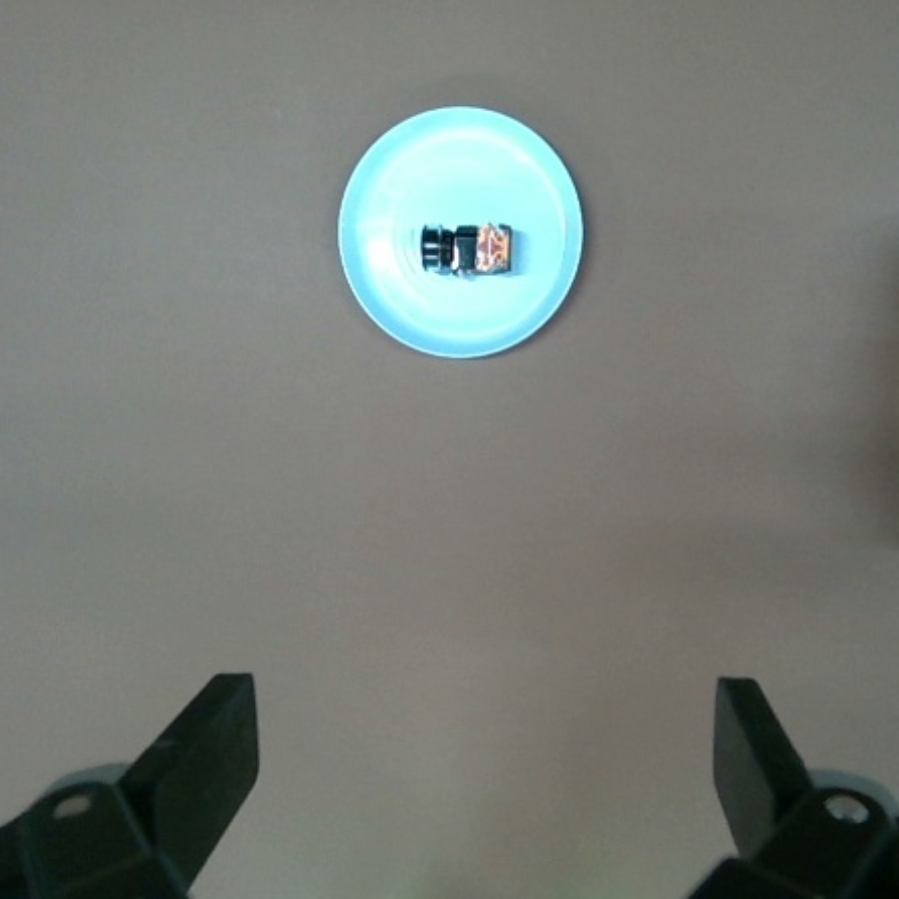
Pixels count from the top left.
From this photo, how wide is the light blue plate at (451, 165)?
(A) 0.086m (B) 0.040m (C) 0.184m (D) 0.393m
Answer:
C
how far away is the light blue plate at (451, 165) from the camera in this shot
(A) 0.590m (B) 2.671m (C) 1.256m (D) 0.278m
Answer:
A
